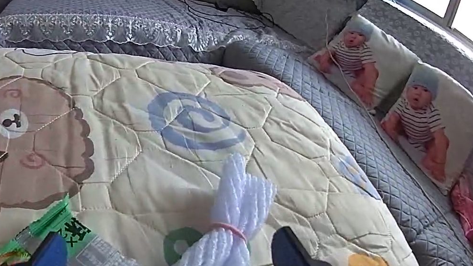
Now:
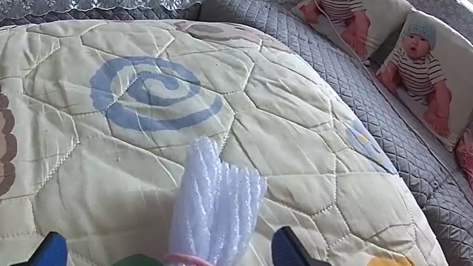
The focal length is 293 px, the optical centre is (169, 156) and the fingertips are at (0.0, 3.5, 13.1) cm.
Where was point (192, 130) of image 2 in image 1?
[224, 151]
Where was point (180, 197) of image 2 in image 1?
[219, 190]
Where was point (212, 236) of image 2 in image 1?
[241, 214]
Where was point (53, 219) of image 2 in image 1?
[126, 200]
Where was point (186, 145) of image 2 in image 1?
[220, 161]
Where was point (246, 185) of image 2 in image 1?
[263, 189]
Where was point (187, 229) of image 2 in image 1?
[225, 207]
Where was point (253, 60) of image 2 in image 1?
[271, 104]
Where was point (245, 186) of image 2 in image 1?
[262, 189]
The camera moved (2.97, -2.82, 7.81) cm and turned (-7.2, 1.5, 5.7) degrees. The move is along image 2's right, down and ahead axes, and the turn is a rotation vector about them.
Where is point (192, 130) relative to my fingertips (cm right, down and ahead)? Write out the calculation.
Match in image 1: (224, 151)
Lens distortion: small
With the camera's turn undone = (224, 151) rotated by (7.2, -1.5, -5.7) degrees = (214, 109)
Parallax in x = 214 − 192 = 22 px
Pixels from centre = 214 − 169 = 45 px
Depth = (focal length × move right − pixels from centre × move ahead) / parallax = (293 × 2.97 − 45 × 7.81) / 22 = (870.21 − 351.45) / 22 = 518.76 / 22 = 23.6 cm
Right of the camera = (x − centre x) × depth / focal length = (192 − 169) × 23.6 / 293 = 1.9 cm
Down from the camera = (y − centre y) × depth / focal length = (130 − 156) × 23.6 / 293 = -2.1 cm
Offset = (right, down, depth) − fingertips = (1.9, -2.1, 23.6) − (0.0, 3.5, 13.1) = (1.9, -5.6, 10.5) cm
If I closed now, would that point be between the fingertips? no
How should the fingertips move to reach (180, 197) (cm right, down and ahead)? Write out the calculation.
Match in image 1: (219, 190)
Lens distortion: small
With the camera's turn undone = (219, 190) rotated by (7.2, -1.5, -5.7) degrees = (212, 148)
Parallax in y = 148 − 197 = -49 px
Pixels from centre = 148 − 156 = -8 px
Depth = (focal length × move down − pixels from centre × move ahead) / parallax = (293 × (-2.82) − (-8) × 7.81) / (-49) = (-826.26 − (-62.48)) / (-49) = -763.78 / (-49) = 15.6 cm
Right of the camera = (x − centre x) × depth / focal length = (180 − 169) × 15.6 / 293 = 0.6 cm
Down from the camera = (y − centre y) × depth / focal length = (197 − 156) × 15.6 / 293 = 2.2 cm
Offset = (right, down, depth) − fingertips = (0.6, 2.2, 15.6) − (0.0, 3.5, 13.1) = (0.6, -1.3, 2.5) cm
If I closed now, would that point be between the fingertips? no
